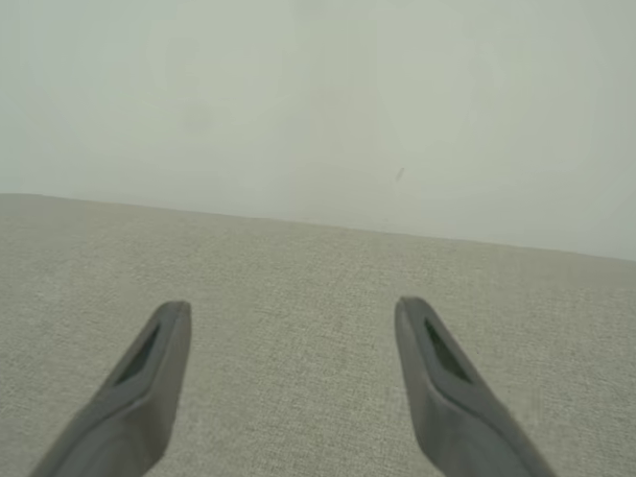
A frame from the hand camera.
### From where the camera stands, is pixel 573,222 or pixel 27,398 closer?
pixel 27,398

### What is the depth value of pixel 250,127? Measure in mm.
about 653 millimetres

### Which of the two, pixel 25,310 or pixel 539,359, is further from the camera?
pixel 25,310

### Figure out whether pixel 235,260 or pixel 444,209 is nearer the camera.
pixel 235,260

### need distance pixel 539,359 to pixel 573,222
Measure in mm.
about 339 millimetres

